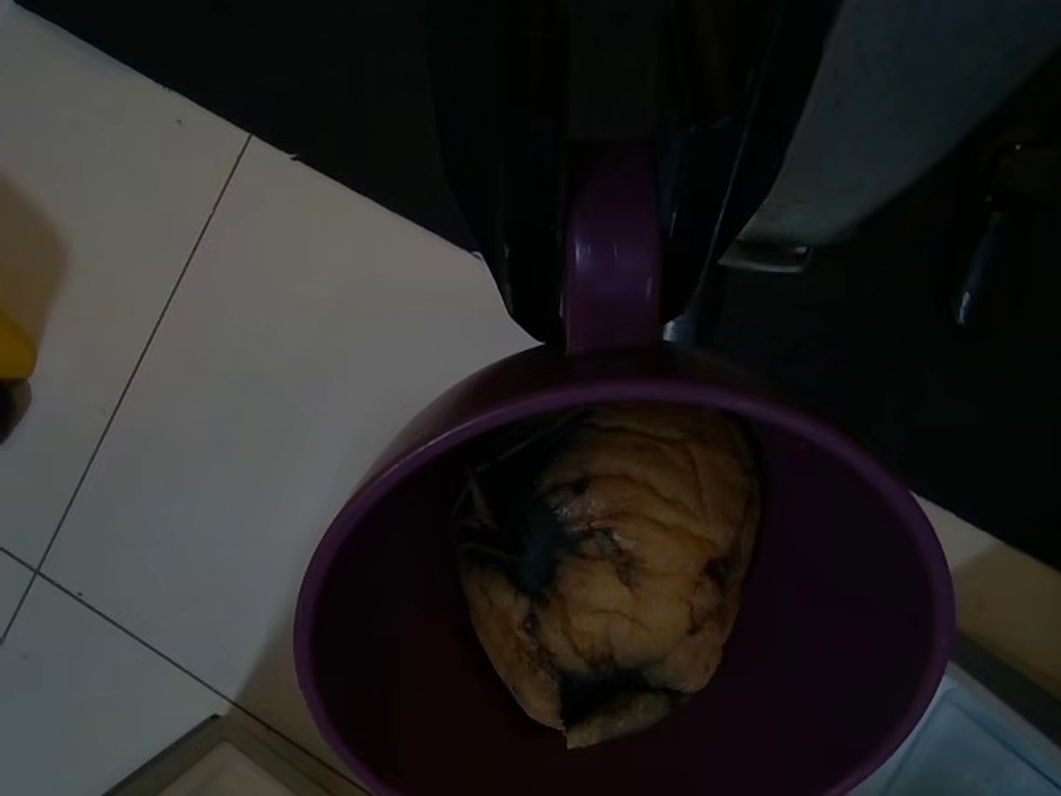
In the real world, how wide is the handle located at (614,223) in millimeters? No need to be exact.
Something like 11 millimetres.
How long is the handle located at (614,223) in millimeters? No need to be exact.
It comes to about 23 millimetres.
